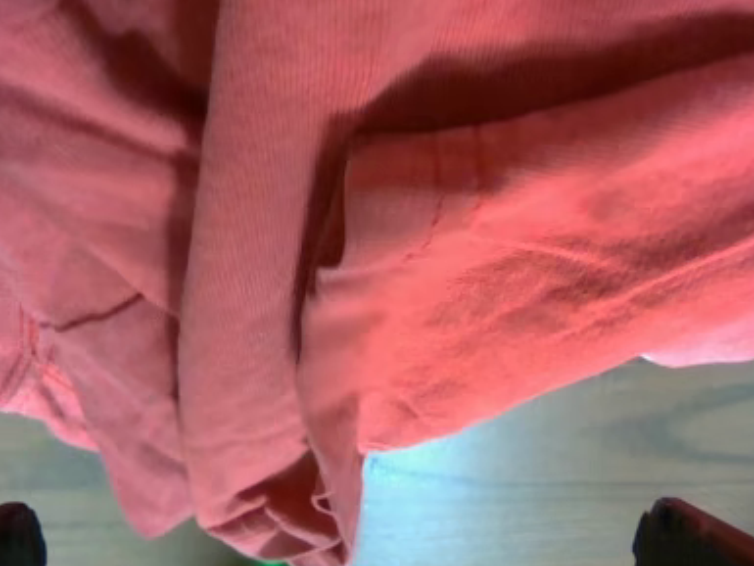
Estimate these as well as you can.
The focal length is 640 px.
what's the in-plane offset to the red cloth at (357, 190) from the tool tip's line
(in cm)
right 0.3; up 4.8
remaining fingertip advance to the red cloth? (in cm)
1.7
